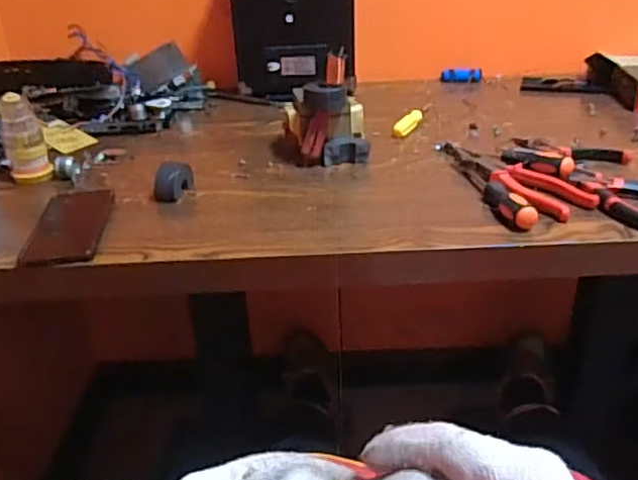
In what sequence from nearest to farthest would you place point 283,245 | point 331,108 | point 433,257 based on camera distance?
point 283,245 < point 331,108 < point 433,257

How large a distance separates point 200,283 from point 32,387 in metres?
0.424

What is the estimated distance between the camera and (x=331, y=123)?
81.1 centimetres

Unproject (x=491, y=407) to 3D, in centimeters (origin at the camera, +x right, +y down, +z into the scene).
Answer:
(34.5, 33.6, 122.4)

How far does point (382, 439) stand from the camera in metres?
0.334

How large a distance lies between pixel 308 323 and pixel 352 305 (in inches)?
4.31

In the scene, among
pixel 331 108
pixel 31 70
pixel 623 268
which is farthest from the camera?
pixel 623 268

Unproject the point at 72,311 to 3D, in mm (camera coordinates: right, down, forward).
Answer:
(-498, 146, 1255)

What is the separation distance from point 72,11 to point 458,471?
3.321ft

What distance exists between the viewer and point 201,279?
4.690ft

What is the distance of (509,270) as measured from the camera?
1.298m

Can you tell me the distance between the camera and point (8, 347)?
3.541 feet

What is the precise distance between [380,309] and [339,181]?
0.670 metres

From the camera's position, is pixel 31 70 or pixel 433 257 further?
pixel 433 257

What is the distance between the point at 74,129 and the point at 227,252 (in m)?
0.446

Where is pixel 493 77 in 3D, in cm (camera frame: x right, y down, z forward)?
(31.8, -29.5, 116.0)

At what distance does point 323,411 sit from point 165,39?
0.746 metres

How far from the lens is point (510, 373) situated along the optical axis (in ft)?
4.008

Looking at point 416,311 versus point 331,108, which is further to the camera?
point 416,311

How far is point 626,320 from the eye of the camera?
1.102 metres

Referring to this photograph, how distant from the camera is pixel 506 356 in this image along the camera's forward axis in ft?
4.025

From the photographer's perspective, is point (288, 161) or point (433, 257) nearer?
point (288, 161)

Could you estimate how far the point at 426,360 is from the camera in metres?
1.267
